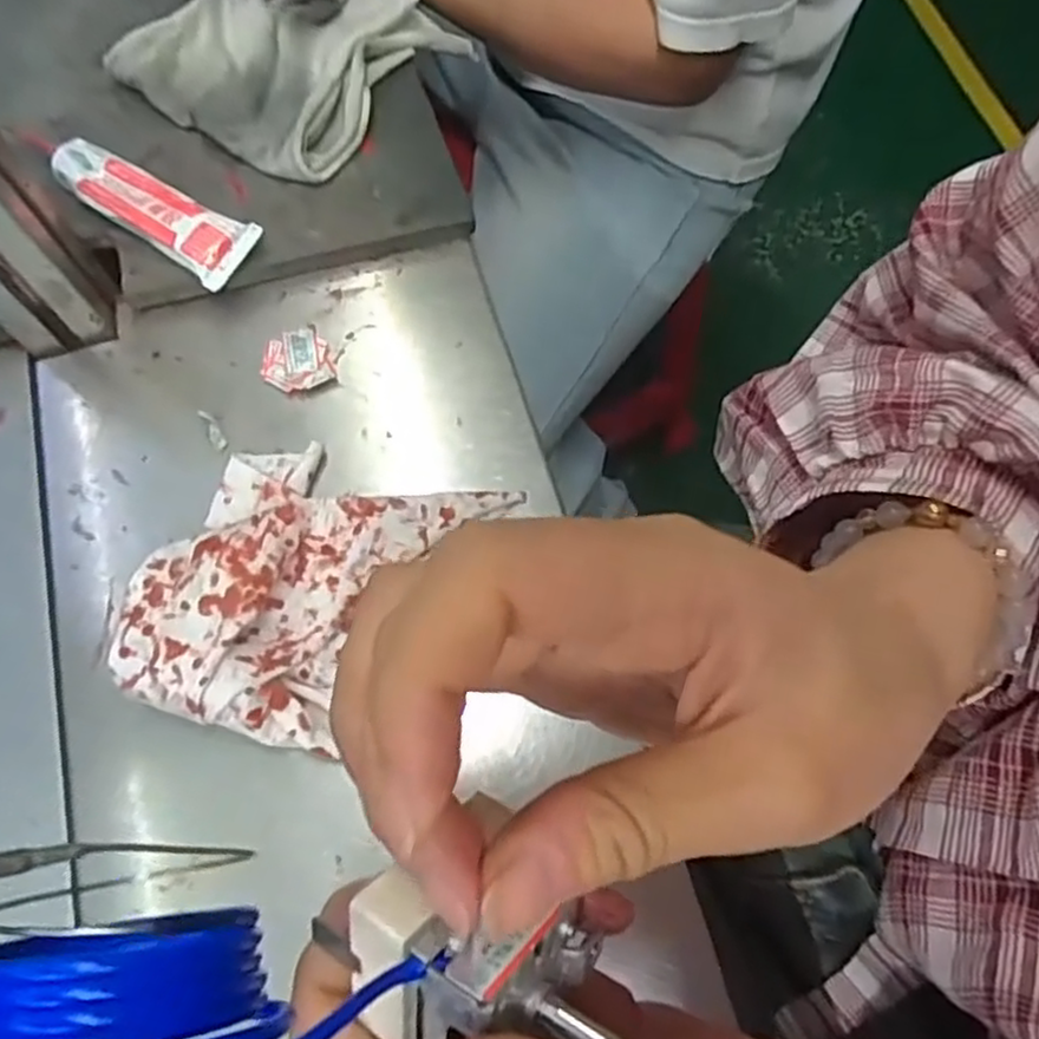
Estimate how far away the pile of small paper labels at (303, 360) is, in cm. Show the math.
Endpoints: (260, 369), (336, 369)
Physical span ≈ 3.6 cm
Span in the image = 336 - 260 = 76 px
Focal length ≈ 790 px
Distance = focal length × physical span / span in the image = 790 × 3.6 / 76 = 37.4 cm
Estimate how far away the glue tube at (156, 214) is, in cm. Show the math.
Endpoints: (61, 143), (238, 268)
Physical span ≈ 10.5 cm
Span in the image = √((238 - 61)² + (268 - 143)²) = 217 px
Distance = focal length × physical span / span in the image = 790 × 10.5 / 217 = 38.2 cm
